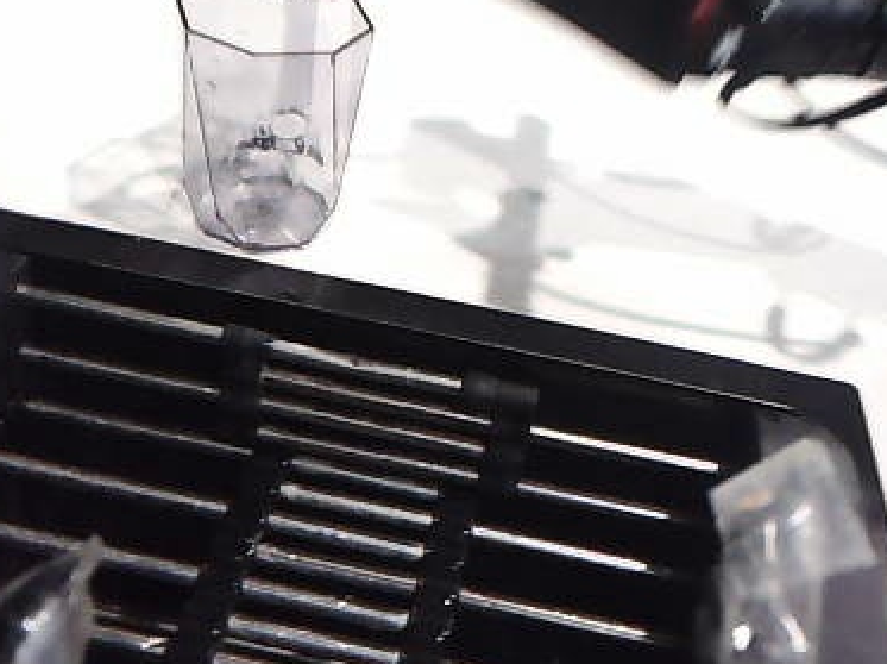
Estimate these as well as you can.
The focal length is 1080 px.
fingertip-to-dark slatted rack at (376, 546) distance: 35.3 cm.
